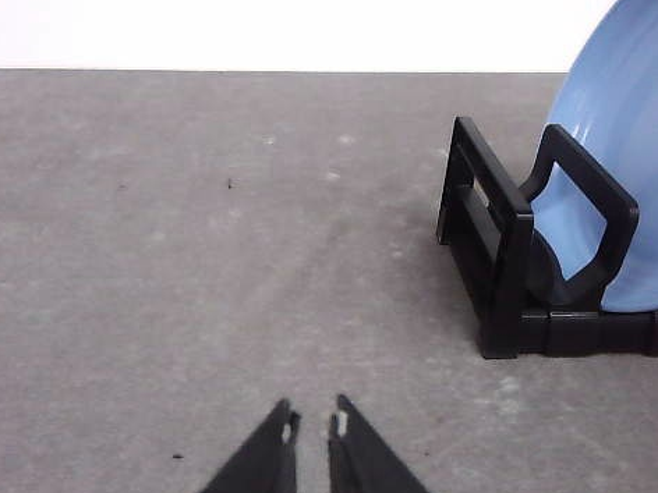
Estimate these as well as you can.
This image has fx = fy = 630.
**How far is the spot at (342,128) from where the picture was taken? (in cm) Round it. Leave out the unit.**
57

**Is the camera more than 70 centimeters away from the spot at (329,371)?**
No.

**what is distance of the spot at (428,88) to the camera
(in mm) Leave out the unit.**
674

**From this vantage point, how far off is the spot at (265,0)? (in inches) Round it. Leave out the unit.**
27

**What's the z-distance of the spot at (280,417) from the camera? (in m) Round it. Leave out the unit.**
0.12

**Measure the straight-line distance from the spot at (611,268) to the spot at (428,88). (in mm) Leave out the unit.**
417

